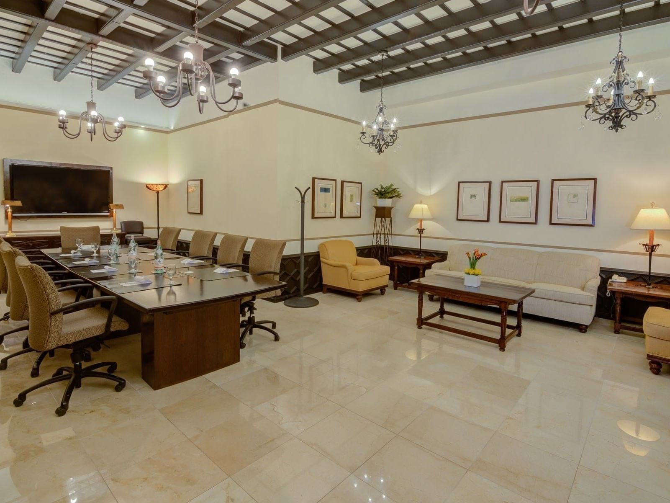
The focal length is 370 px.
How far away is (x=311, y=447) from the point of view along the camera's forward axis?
2301mm

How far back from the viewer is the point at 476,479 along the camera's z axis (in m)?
2.06

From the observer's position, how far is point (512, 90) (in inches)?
227

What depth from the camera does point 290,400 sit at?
2.84m

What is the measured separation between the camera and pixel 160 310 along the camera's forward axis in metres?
2.61

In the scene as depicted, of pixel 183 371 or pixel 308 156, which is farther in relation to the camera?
pixel 308 156

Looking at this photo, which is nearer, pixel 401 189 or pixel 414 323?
pixel 414 323

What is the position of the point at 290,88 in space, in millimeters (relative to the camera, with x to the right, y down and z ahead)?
(-673, -2470, 5672)

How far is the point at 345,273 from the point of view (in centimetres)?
595

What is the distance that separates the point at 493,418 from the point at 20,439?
308 cm

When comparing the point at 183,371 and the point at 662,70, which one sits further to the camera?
the point at 662,70

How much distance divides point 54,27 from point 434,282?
5.53 metres

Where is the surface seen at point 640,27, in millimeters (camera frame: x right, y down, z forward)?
(3423, -2513, 4188)

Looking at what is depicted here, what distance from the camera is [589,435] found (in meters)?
2.49

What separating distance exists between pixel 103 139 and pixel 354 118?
491cm

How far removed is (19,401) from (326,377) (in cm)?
224

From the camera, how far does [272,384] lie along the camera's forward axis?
309cm

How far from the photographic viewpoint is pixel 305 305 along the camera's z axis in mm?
5543

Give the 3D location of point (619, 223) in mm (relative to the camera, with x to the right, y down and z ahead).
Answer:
(3794, -368, 4977)

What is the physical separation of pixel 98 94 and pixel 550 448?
868 centimetres

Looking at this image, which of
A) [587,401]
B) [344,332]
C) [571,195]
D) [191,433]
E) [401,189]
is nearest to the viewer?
[191,433]

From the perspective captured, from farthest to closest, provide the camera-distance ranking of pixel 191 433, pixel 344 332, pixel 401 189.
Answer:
1. pixel 401 189
2. pixel 344 332
3. pixel 191 433

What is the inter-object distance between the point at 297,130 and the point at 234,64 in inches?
60.3
